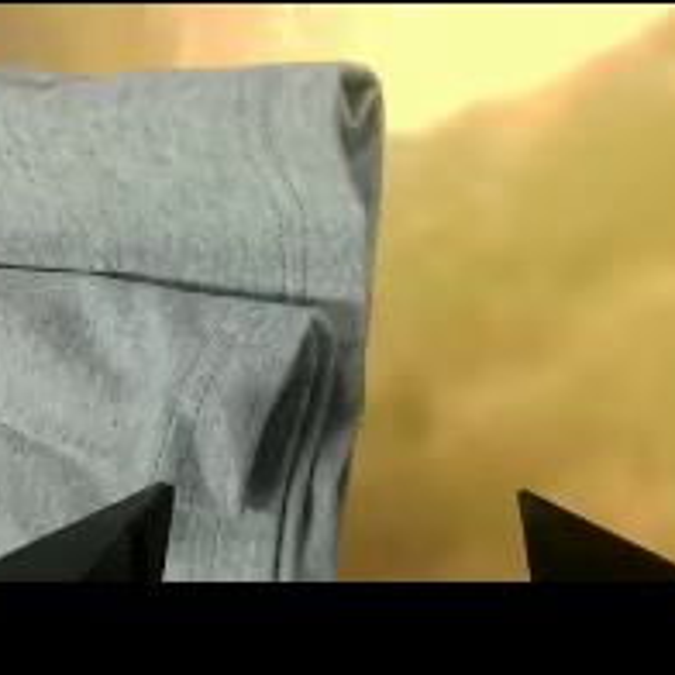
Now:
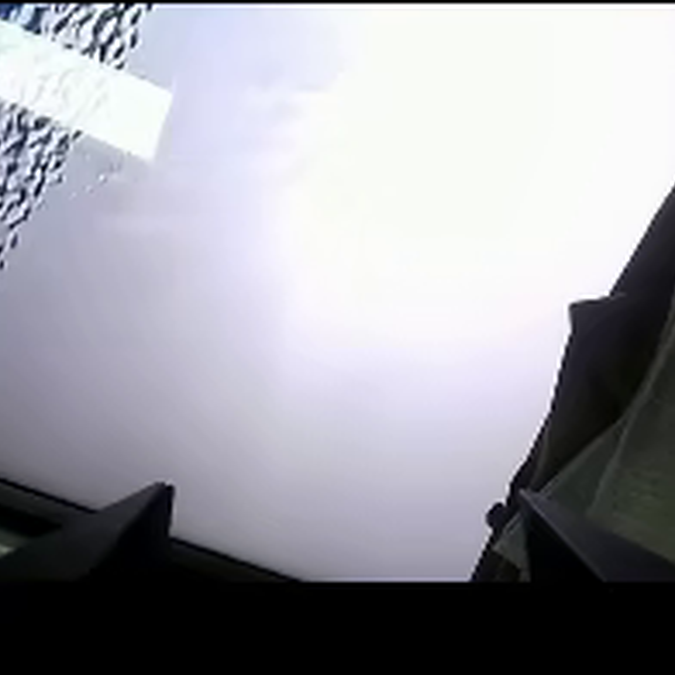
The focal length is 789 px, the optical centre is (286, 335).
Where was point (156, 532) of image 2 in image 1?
on the gripper
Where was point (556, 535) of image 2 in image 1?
on the gripper
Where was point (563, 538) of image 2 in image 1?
on the gripper
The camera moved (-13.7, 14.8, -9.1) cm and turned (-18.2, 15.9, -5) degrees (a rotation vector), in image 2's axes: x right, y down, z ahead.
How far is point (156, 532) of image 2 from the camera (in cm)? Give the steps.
Same point in image 1: it moves with the camera, so can't triangulate
Depth by eye ≈ 15.3 cm
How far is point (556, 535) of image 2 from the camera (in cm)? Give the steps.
Same point in image 1: it moves with the camera, so can't triangulate
Depth by eye ≈ 14.0 cm
